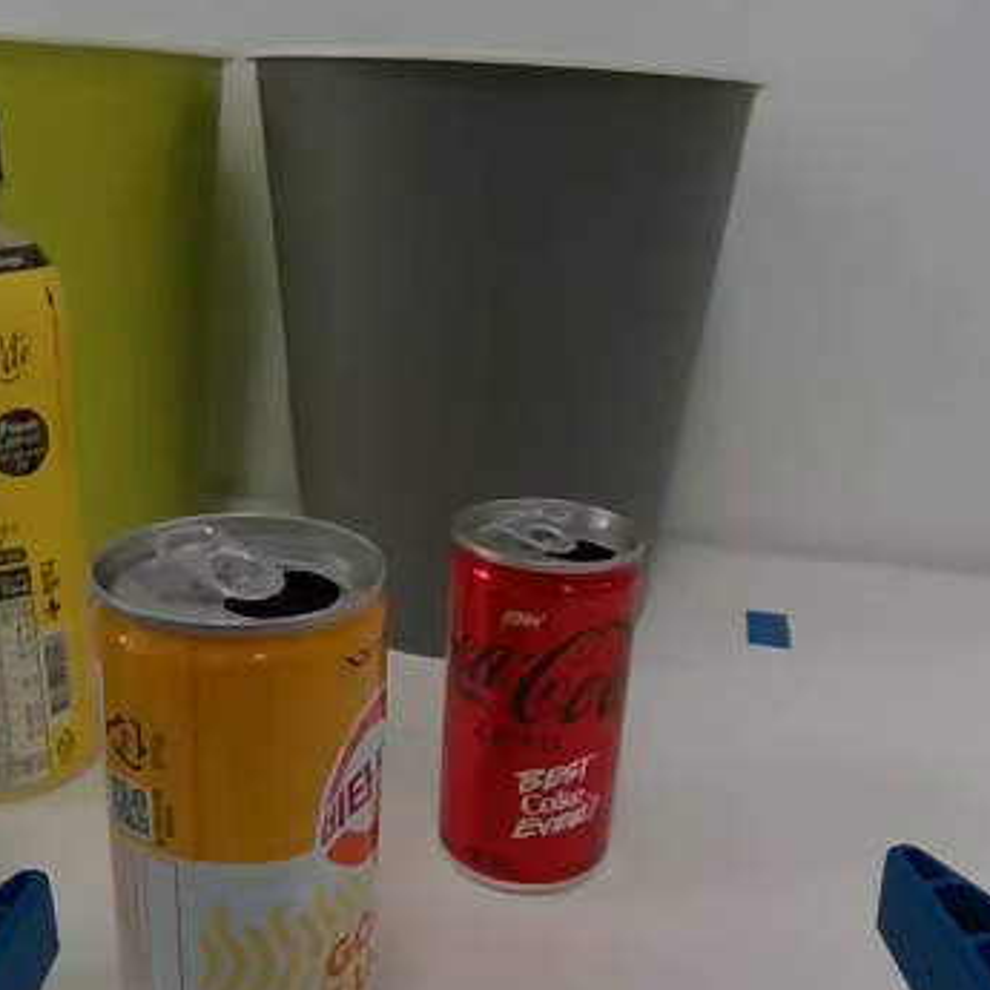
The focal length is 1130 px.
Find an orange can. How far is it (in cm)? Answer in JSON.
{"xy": [248, 850], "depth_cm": 19.4}
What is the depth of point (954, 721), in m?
0.44
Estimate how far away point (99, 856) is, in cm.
33.3
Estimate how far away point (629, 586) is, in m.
0.30
